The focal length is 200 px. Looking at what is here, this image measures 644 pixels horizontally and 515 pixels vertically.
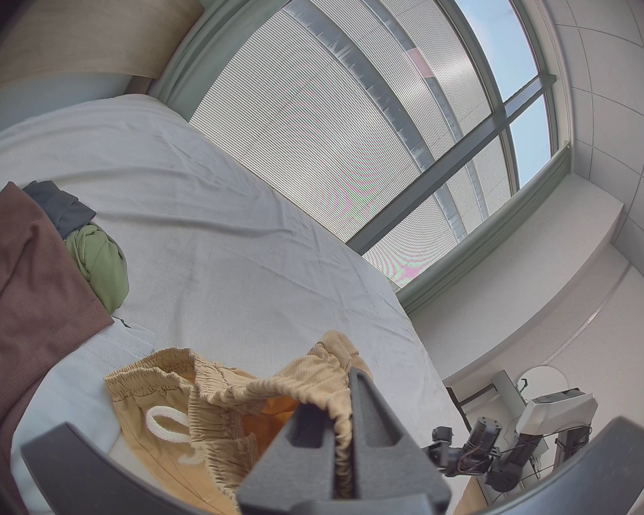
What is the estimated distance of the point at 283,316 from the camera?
1.473ft

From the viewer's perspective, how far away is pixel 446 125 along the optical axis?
1.110 metres

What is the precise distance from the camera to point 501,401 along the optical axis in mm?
1316

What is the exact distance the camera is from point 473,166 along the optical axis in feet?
4.052

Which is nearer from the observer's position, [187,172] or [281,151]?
[187,172]

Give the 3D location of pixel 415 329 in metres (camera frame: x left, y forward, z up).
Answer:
(-0.973, 1.875, -0.757)

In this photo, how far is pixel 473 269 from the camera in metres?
1.733

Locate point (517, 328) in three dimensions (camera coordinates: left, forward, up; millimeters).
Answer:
(-1697, 1198, -613)

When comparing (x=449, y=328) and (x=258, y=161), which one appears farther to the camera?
(x=449, y=328)

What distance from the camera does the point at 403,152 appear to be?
1203 millimetres

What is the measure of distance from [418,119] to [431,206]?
25.21 inches

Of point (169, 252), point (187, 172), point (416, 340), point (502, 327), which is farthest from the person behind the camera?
point (502, 327)

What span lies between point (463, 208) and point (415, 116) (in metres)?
0.879

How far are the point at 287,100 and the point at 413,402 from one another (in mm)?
1461

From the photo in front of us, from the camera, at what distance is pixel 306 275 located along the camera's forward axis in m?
0.661

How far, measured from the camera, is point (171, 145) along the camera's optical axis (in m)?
0.542

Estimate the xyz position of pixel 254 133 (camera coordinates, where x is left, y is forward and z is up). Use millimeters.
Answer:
(371, 962, 665)

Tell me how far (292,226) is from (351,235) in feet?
2.494

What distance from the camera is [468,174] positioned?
1270mm

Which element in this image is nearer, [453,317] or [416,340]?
[416,340]

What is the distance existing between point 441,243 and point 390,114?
3.865 ft

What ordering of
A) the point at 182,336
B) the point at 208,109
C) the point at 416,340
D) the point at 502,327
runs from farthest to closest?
1. the point at 502,327
2. the point at 416,340
3. the point at 208,109
4. the point at 182,336

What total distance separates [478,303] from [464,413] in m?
1.328
